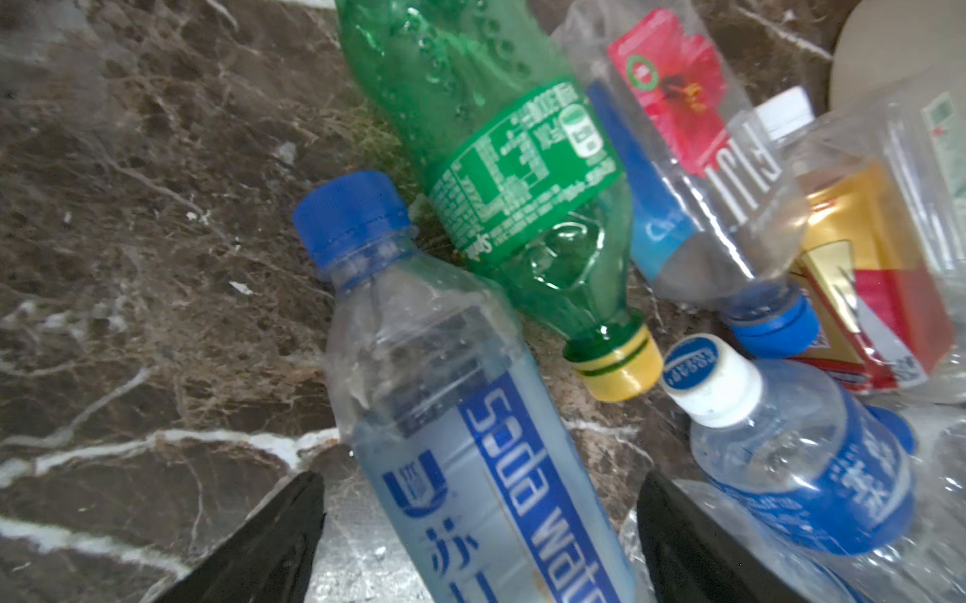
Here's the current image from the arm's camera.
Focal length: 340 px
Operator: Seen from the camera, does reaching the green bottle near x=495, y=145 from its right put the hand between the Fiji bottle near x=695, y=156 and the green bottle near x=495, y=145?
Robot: Yes.
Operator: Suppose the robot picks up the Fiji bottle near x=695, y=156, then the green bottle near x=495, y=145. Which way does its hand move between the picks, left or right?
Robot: Left.
